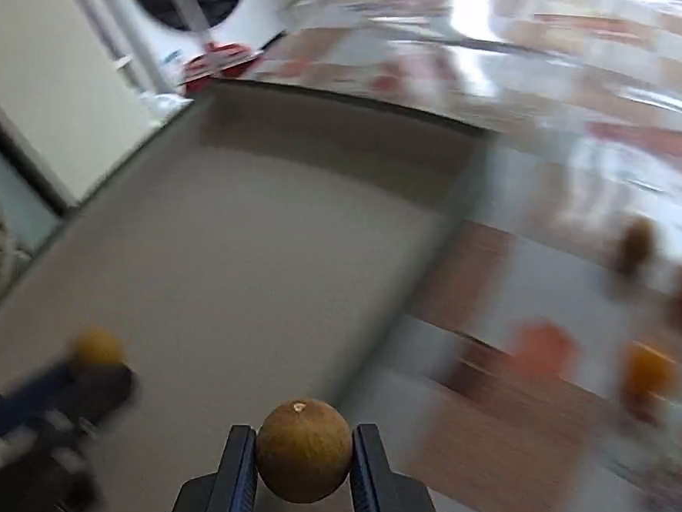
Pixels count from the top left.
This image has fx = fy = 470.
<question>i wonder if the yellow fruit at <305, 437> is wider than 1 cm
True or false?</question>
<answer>True.</answer>
